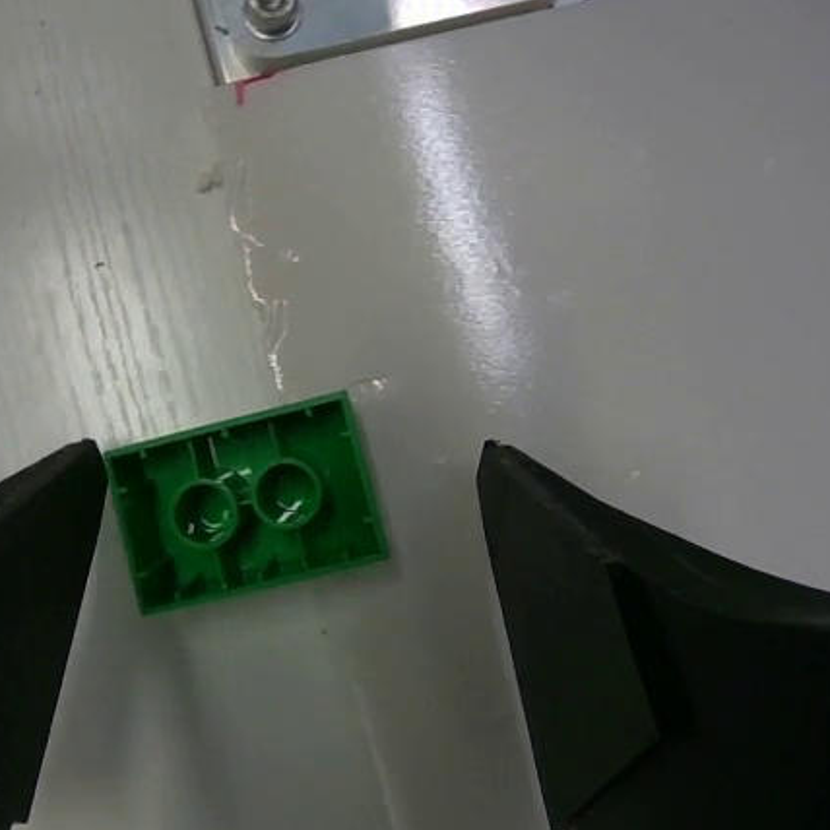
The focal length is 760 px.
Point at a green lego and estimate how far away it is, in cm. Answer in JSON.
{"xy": [247, 526], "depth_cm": 14.8}
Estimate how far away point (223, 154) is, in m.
0.164
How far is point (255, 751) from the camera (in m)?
0.157
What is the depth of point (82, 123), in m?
0.168
